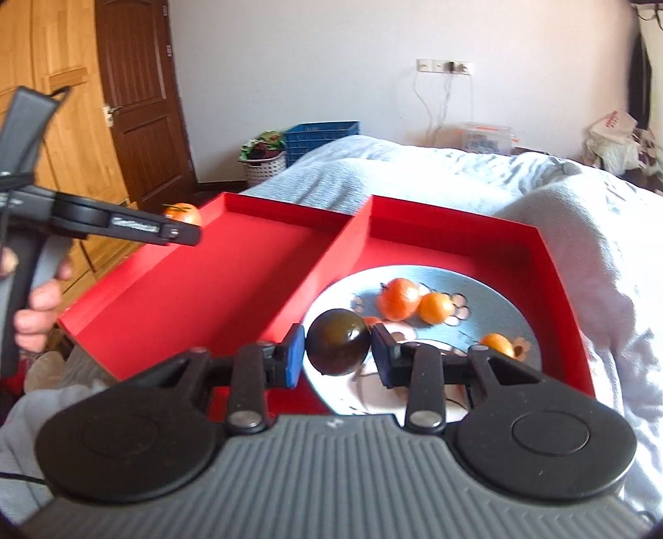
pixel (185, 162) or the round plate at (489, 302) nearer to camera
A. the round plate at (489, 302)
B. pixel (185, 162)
A
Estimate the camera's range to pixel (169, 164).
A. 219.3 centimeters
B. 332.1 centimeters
A
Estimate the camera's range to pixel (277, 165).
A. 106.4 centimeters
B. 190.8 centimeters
B
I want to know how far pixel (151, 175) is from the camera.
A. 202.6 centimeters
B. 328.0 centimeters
A
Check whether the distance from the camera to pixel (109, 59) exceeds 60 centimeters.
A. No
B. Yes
B
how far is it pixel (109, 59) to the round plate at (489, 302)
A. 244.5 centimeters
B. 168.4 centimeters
A
